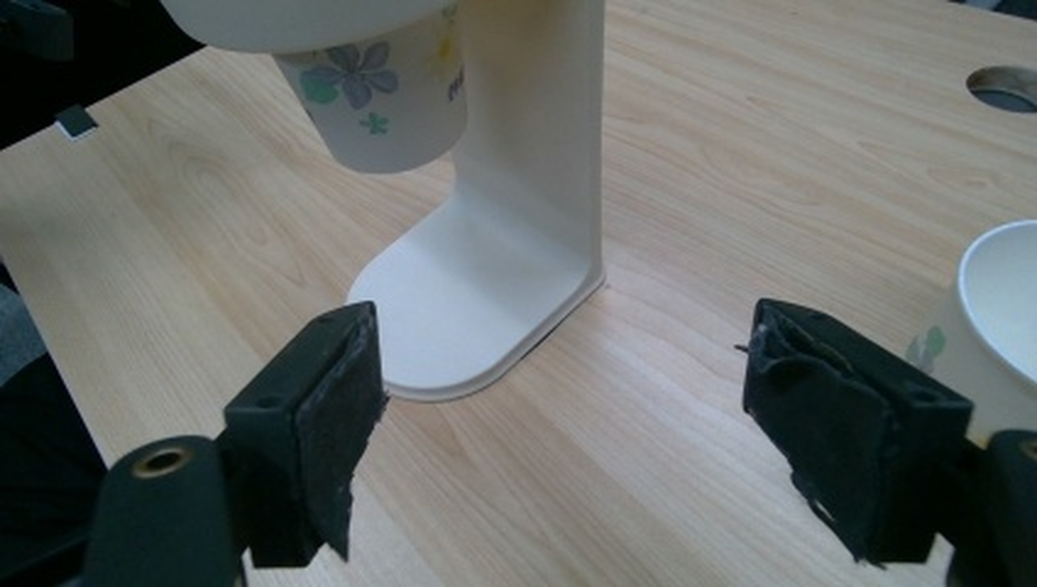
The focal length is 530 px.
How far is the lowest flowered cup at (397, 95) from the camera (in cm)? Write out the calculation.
Actual span ≈ 5.0 cm
Edges: (314, 121), (463, 76)
Apparent span = √((463 − 314)² + (121 − 76)²) = 156 px
Depth = focal length × actual span / apparent span = 530 × 5.0 / 156 = 17.0 cm
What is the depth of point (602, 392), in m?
0.245
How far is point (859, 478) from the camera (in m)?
0.070
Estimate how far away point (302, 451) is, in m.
0.066
